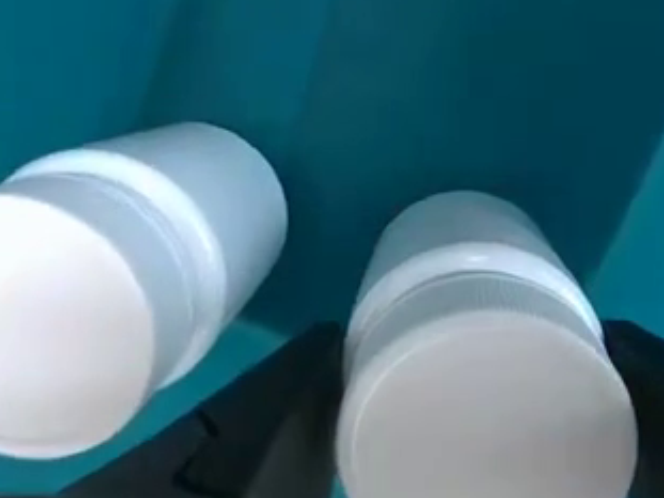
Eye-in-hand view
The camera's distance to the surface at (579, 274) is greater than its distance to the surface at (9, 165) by 3.4cm.
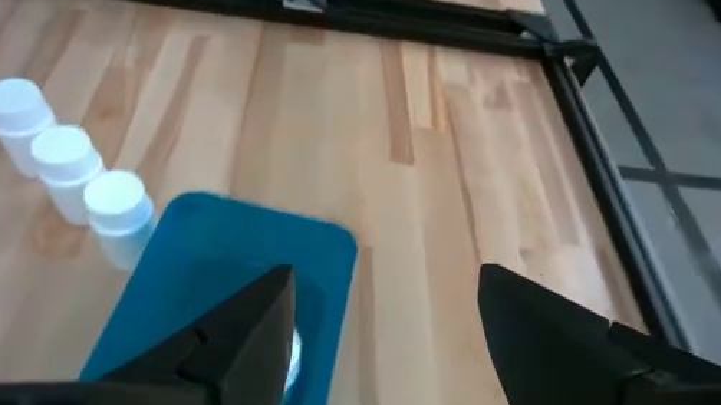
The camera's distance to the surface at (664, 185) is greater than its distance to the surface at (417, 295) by 147.3cm.
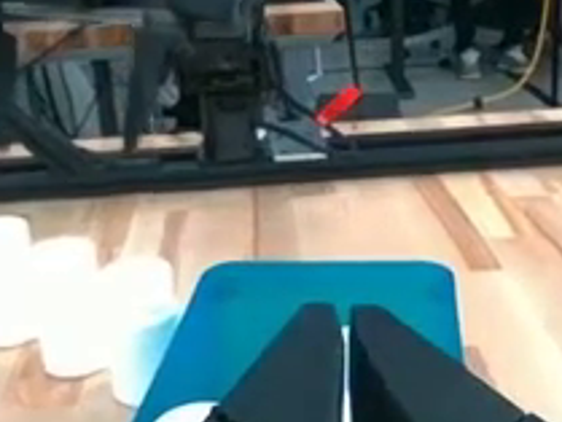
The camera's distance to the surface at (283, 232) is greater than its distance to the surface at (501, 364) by 19.4cm.
